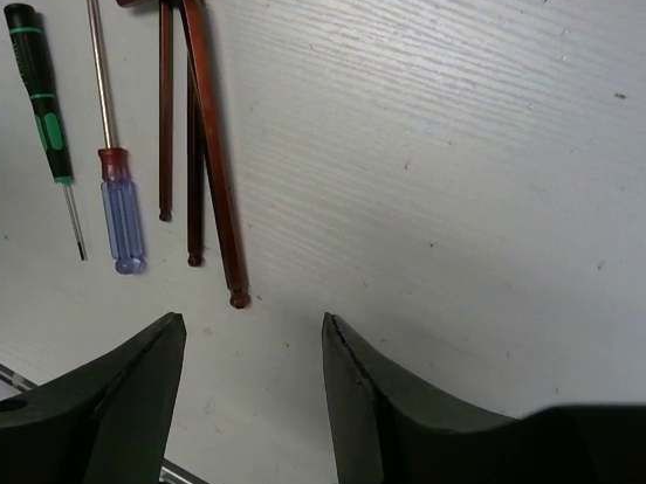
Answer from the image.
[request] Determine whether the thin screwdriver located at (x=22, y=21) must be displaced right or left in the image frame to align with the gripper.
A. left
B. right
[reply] B
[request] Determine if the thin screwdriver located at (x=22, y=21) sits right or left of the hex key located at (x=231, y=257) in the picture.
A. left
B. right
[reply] A
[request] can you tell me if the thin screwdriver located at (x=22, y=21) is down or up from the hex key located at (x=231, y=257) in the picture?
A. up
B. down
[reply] A
